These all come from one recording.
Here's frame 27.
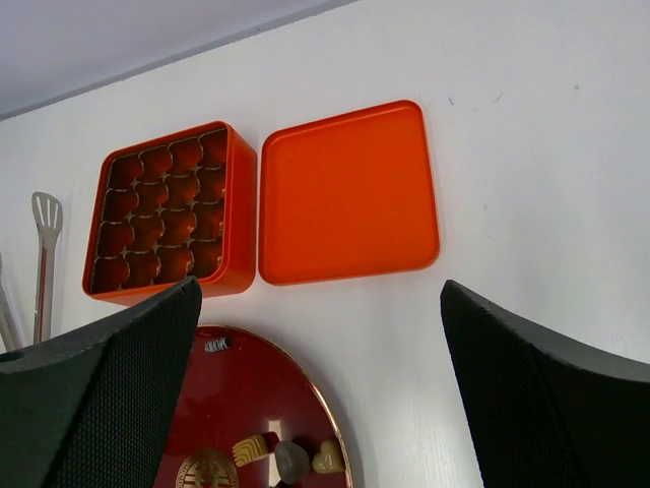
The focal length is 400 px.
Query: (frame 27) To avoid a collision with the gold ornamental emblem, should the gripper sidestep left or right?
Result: right
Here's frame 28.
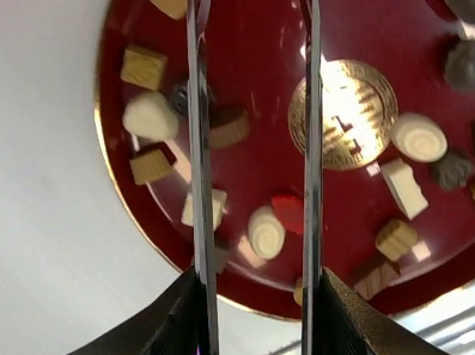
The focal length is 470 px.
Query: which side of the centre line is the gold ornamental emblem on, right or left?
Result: right
